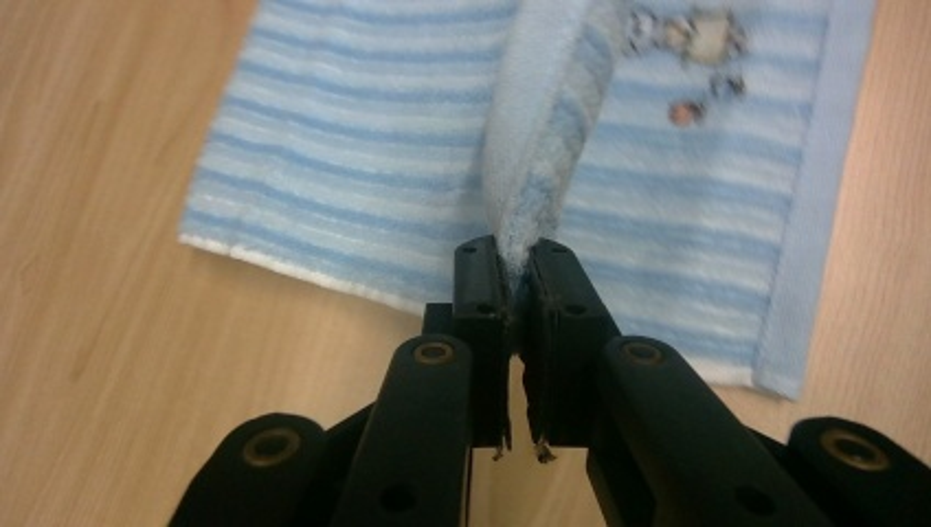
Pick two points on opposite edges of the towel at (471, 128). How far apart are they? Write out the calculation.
Real size ~ 27.5 cm
Edge pixels: (231, 81), (832, 199)
Size in the image = sqrt((832 - 231)**2 + (199 - 81)**2) = 612 px
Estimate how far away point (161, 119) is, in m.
0.256
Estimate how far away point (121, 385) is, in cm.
23.2
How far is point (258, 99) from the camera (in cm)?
24.1
